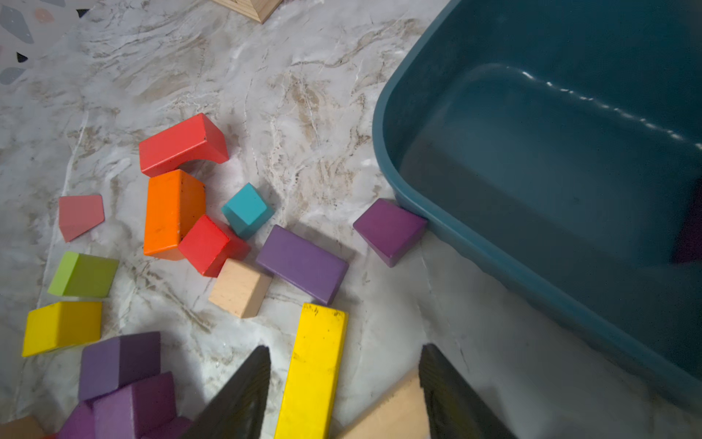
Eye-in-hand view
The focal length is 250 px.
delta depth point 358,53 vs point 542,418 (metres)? 0.097 m
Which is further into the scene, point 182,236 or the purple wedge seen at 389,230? point 182,236
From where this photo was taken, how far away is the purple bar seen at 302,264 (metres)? 0.169 m
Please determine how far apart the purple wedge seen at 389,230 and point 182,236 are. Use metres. 0.147 m
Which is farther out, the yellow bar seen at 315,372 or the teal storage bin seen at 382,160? the yellow bar
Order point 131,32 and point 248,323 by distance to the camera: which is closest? point 248,323
